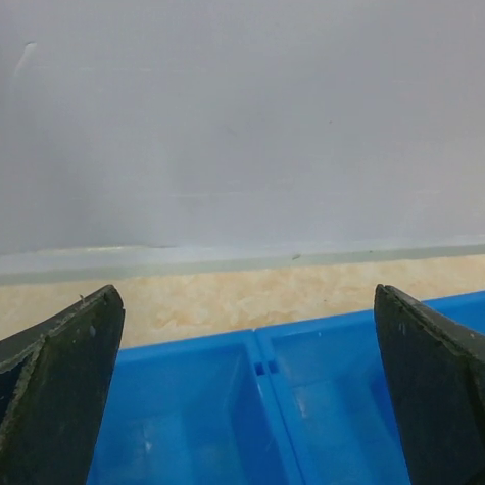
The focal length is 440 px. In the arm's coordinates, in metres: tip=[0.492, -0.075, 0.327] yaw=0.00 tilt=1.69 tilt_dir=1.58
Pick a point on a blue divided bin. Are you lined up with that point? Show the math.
Blue divided bin: at (321, 352)
Spot straight below the gripper: below the image
Error right in the image ≈ 0.096 m
Error up in the image ≈ 0.133 m
Image right, in the arm's axes = (cos(yaw), sin(yaw)) = (cos(0.00), sin(0.00)) = (1.000, 0.000)
Image up, in the arm's axes = (-sin(yaw), cos(yaw)) = (0.000, 1.000)
Move = error right * image right + error up * image up = 0.096 * (1.000, 0.000) + 0.133 * (0.000, 1.000) = (0.096, 0.133) m
Target = tip + move = (0.492, -0.075) + (0.096, 0.133) = (0.588, 0.058) m
Distance to move = sqrt(0.096^2 + 0.133^2) = 0.164 m
Lined up (within 0.02 m)? 0.164 >= 0.02, so no
